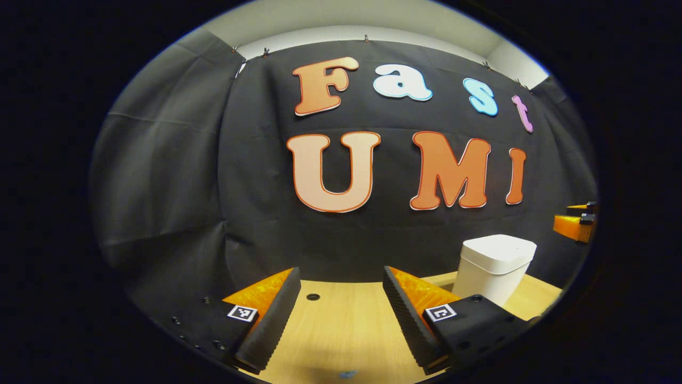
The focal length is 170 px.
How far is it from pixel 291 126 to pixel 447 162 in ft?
1.986

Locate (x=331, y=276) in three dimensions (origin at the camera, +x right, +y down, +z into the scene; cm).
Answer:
(-3.8, 37.8, 62.5)

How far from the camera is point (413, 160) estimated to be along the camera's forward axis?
54.9 cm

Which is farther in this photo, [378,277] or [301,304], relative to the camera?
[378,277]

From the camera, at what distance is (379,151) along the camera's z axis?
56.5 centimetres

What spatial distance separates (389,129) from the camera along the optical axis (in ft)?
1.804

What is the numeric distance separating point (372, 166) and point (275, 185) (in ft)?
1.231

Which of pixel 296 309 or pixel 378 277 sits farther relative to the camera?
pixel 378 277

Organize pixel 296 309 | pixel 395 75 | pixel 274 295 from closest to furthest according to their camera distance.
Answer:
pixel 274 295
pixel 296 309
pixel 395 75

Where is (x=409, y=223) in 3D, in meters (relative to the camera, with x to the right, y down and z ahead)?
(0.253, 0.119, 0.581)

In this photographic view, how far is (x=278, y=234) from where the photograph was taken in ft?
2.035

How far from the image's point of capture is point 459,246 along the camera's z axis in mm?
568

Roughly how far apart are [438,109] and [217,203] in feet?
3.026

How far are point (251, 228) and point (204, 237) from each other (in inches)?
7.37

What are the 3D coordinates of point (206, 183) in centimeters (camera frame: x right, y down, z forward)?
(-47.4, -4.8, 46.7)

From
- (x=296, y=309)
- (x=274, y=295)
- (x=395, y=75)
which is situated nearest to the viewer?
(x=274, y=295)

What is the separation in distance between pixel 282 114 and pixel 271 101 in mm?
119

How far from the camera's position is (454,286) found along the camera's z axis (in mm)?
363

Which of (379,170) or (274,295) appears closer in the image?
(274,295)

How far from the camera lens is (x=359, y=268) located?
0.613m

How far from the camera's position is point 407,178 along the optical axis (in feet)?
1.843

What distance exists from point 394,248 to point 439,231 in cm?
19.7

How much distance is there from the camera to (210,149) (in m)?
0.481
